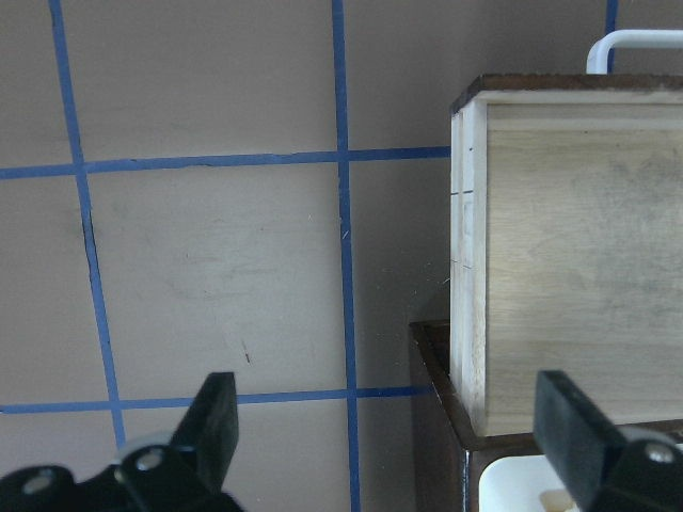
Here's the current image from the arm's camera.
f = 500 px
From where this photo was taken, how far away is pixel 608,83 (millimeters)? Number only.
286
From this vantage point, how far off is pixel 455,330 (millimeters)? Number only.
371
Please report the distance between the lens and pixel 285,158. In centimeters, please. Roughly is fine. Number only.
45
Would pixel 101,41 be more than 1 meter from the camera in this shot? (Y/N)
N
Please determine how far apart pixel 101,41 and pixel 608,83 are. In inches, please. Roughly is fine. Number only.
16
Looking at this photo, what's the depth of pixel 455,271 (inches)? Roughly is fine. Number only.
14
